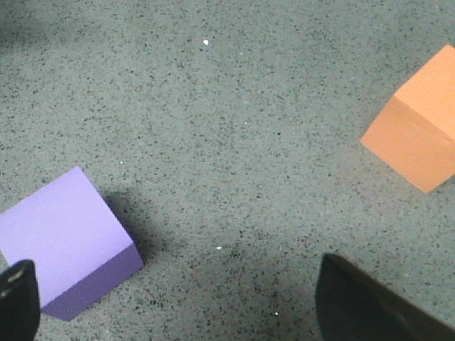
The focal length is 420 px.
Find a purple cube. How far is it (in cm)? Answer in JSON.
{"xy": [64, 239], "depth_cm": 23.4}
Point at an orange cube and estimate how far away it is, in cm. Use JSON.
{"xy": [416, 141], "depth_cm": 27.7}
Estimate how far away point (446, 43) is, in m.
0.36
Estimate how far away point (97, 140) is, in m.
0.33
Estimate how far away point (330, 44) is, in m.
0.36
